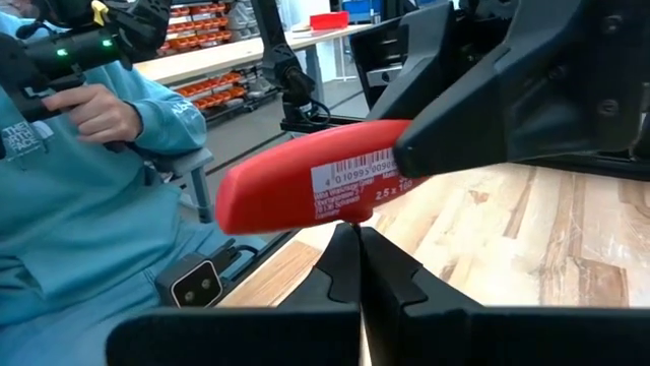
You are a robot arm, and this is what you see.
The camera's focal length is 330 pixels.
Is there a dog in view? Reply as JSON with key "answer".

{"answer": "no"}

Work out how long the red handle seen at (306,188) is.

4.9 cm

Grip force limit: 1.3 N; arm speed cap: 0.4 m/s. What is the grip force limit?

The grip force limit is 1.3 N.

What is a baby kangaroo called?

A joey

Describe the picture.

A black gripper holds a red object with a white barcode label above a wooden tabletop, while a person in teal clothing sits nearby with a hand on a black device.

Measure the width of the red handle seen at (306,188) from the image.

2.4 cm

